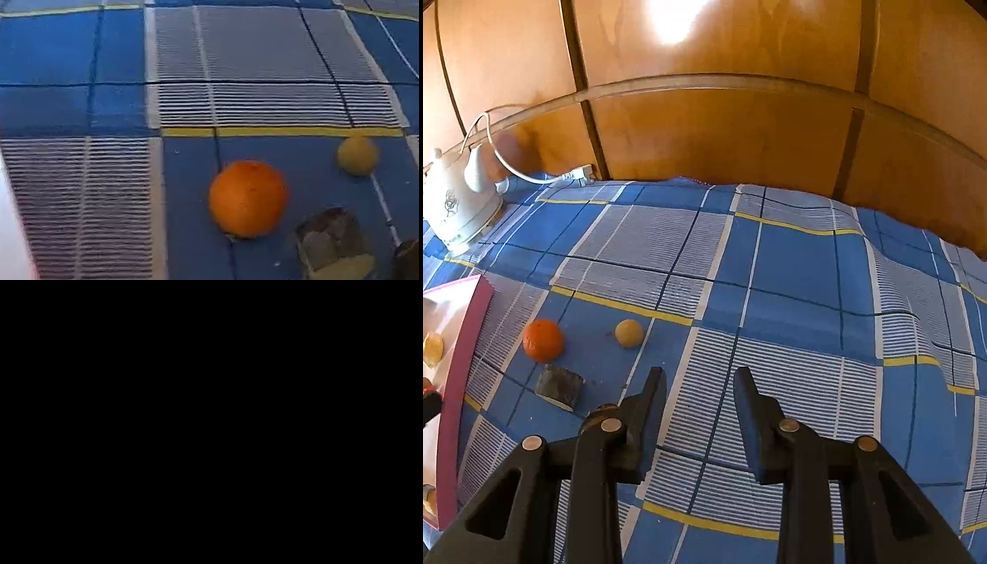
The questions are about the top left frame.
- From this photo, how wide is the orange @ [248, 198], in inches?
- ~1.6 inches
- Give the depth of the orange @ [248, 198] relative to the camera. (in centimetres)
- ~21.5 centimetres
